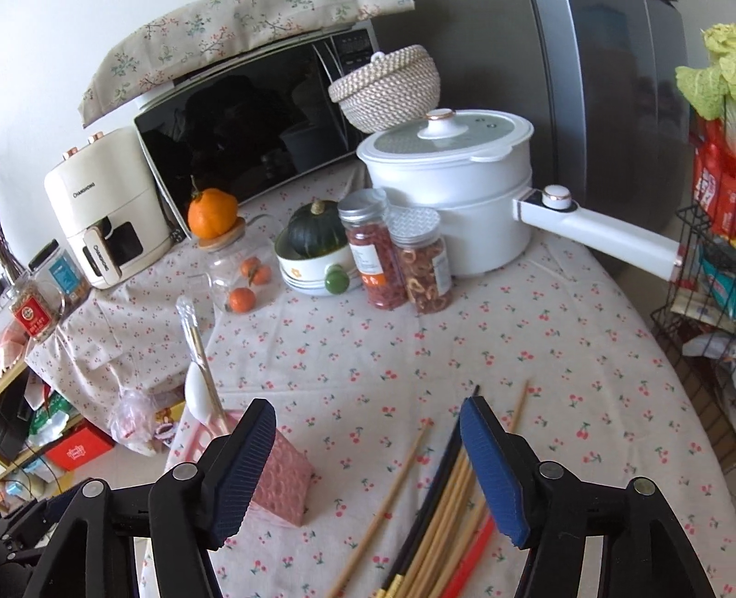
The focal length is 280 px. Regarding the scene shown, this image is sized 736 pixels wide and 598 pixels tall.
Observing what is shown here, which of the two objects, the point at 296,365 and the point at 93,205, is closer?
the point at 296,365

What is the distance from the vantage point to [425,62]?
1.282 ft

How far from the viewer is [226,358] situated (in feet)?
1.489

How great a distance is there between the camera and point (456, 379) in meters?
0.341

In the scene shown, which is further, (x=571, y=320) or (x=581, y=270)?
(x=581, y=270)

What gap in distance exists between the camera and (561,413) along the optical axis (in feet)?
0.898

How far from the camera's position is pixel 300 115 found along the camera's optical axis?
0.535 m

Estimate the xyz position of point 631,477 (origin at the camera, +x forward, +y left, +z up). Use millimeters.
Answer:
(201, -225, -144)

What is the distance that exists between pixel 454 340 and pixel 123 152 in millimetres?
667

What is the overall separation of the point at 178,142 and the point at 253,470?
0.564 m

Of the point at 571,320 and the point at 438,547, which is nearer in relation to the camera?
the point at 438,547

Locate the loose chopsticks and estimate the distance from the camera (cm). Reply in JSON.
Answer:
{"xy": [442, 502], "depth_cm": 24.6}

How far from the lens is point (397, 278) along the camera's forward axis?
1.378ft

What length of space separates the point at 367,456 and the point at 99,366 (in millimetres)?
657

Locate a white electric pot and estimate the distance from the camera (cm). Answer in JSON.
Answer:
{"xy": [456, 184], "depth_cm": 34.4}

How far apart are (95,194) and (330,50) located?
0.504m

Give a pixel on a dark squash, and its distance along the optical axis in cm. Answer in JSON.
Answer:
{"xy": [316, 229], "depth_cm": 45.8}

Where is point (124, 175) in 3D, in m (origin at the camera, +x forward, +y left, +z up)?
(0.489, 0.467, 0.255)

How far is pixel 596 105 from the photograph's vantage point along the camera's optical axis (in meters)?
0.405

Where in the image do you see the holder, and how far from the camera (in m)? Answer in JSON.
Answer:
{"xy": [281, 483], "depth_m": 0.249}

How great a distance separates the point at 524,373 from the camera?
12.63 inches
